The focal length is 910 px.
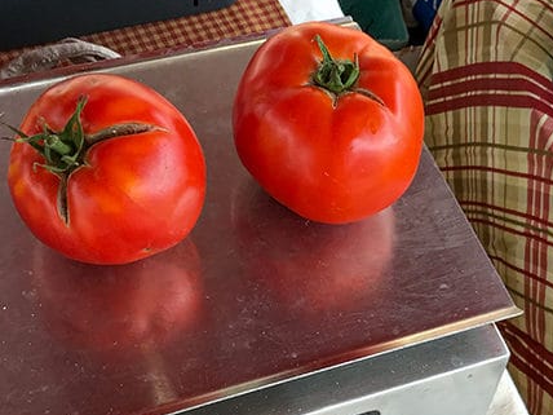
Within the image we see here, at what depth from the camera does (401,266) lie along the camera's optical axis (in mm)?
686

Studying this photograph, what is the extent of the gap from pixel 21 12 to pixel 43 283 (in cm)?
42

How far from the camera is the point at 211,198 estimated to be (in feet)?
2.35

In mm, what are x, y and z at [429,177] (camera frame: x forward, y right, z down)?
(758, 128, -25)

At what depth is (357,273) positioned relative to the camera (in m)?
0.68

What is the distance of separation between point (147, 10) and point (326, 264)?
488mm

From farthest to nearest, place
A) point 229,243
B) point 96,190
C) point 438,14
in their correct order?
point 438,14, point 229,243, point 96,190

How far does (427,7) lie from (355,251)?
1404 millimetres

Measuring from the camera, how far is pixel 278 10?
3.72 ft

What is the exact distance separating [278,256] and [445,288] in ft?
0.42

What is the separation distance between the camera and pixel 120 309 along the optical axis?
25.5 inches

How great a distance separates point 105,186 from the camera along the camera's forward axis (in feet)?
1.88

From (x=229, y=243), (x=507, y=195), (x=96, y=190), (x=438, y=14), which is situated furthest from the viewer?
(x=438, y=14)

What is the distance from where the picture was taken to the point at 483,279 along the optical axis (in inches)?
26.8

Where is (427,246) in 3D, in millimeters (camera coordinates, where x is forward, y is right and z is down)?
(703, 117, 30)

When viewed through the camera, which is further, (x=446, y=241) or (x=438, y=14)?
(x=438, y=14)

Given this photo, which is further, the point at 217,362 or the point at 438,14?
the point at 438,14

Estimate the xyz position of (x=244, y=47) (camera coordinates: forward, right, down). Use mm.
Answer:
(840, -29, -147)

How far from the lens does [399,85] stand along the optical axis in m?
0.63

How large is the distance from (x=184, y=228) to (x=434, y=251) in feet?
0.65

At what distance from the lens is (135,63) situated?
818mm

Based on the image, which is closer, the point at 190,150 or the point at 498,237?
the point at 190,150

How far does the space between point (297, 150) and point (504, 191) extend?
0.54 m
